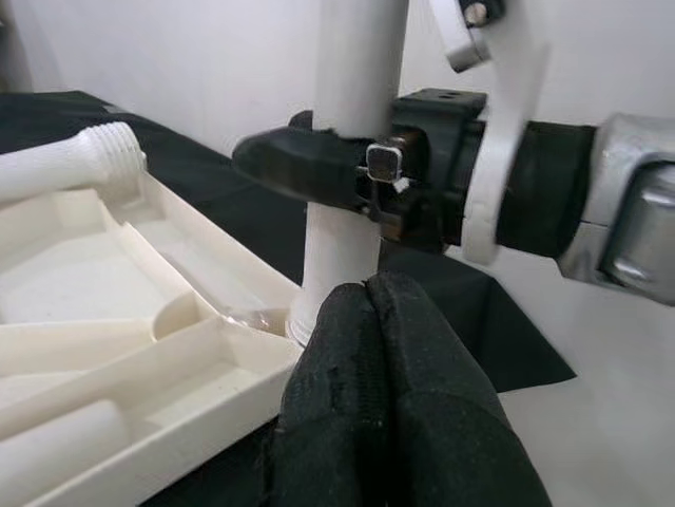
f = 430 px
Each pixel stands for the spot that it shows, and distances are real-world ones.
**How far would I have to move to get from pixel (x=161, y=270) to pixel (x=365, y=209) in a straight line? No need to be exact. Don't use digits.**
nineteen centimetres

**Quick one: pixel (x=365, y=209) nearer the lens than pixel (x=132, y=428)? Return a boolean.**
true

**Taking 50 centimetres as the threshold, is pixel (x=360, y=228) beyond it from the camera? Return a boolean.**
false

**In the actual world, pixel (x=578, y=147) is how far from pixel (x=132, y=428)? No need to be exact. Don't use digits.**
twenty-three centimetres

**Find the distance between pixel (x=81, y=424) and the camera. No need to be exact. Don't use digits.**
eighteen centimetres

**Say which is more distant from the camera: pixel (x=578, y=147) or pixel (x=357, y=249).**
pixel (x=357, y=249)

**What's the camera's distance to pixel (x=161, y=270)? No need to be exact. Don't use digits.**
twenty-nine centimetres

